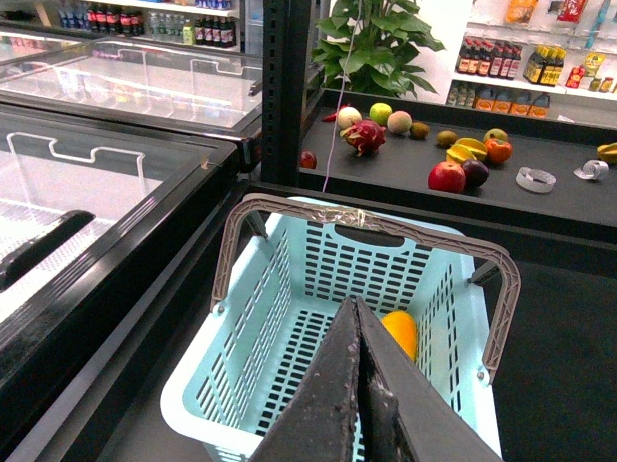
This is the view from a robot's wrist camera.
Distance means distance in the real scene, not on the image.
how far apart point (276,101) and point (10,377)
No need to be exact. Around 64 cm
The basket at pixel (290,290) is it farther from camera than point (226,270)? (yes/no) Yes
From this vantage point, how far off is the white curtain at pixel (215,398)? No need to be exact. I can't see the white curtain here.
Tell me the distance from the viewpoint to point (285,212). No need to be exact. Around 39 cm
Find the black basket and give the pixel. I can't tell, because I don't see any black basket.
